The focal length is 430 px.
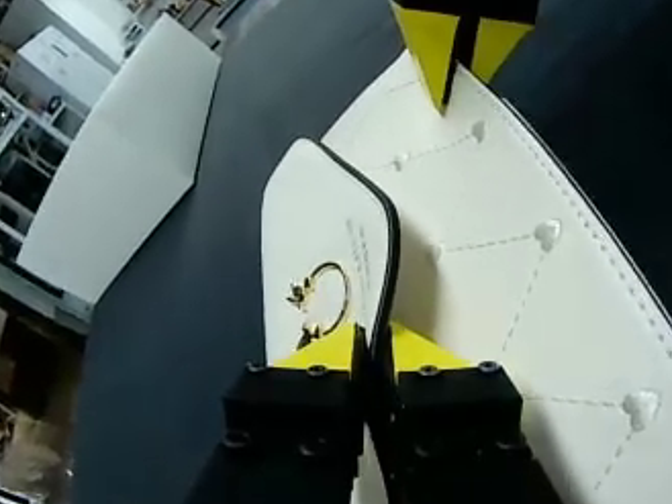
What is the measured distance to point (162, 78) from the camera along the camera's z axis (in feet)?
1.786

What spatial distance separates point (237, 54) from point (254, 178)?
1.370 ft

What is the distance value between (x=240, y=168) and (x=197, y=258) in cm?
9.8

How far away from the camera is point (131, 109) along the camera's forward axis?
45.4 cm

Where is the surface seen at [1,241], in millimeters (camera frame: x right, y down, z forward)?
(-2214, 51, 2232)

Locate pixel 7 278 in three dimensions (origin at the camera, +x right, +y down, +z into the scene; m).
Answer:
(-2.319, 0.306, 2.412)

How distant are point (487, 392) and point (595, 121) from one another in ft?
0.465

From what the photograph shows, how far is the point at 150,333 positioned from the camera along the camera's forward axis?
0.397 metres

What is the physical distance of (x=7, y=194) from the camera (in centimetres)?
273.5

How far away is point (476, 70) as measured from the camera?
14.7 centimetres

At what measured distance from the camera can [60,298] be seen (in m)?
2.930

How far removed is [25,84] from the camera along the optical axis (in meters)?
3.654

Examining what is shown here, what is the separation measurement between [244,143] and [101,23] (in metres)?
5.762

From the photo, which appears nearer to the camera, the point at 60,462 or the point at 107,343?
the point at 107,343

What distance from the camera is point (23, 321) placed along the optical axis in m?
2.670

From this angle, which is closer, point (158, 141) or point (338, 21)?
point (338, 21)

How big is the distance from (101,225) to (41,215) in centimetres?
9.0

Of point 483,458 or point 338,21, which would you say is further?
point 338,21

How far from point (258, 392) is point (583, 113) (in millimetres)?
173

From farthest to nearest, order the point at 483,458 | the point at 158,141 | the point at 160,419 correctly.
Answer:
the point at 158,141, the point at 160,419, the point at 483,458

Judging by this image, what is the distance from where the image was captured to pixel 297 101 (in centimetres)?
38.8

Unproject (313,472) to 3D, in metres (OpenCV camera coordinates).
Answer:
(-0.005, 0.040, 0.071)

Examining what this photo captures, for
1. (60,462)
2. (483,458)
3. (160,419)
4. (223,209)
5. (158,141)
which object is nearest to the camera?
(483,458)
